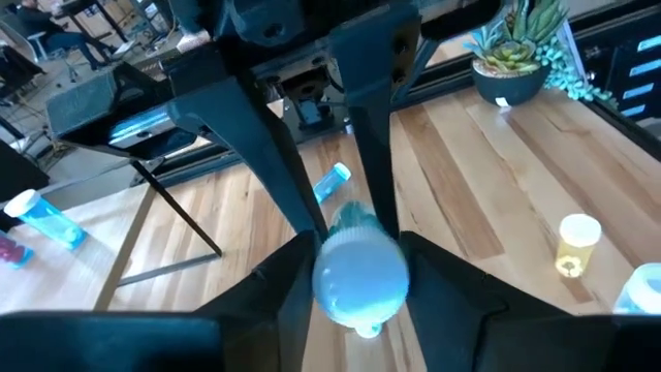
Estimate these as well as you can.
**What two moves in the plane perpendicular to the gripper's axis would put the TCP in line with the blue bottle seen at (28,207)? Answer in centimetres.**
It's 27.6 centimetres to the left and 5.8 centimetres down.

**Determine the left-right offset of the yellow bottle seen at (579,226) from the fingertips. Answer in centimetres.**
From here, 18.6 centimetres to the right.

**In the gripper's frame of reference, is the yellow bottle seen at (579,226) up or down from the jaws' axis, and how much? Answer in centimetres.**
You'd move 6.3 centimetres down.

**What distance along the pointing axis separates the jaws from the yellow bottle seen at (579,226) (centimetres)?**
It's 14.2 centimetres.

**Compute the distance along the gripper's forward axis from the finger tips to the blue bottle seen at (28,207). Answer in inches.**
That'd be 6.6 inches.

